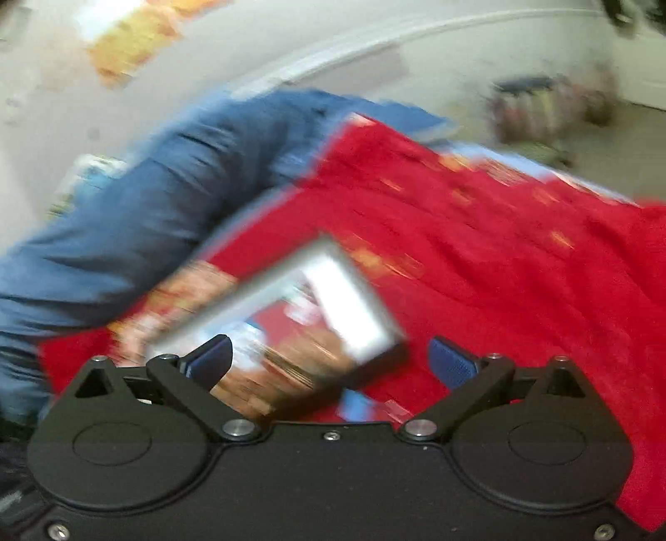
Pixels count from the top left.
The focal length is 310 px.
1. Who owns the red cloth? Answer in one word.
Unknown
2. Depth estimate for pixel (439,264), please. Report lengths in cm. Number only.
31.7
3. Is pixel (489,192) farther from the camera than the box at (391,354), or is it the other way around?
pixel (489,192)
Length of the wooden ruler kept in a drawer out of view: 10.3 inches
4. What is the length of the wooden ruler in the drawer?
10.3 inches
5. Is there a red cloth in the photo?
Yes, there is.
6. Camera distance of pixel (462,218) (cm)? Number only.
35.6
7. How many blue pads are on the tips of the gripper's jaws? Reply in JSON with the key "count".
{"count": 2}
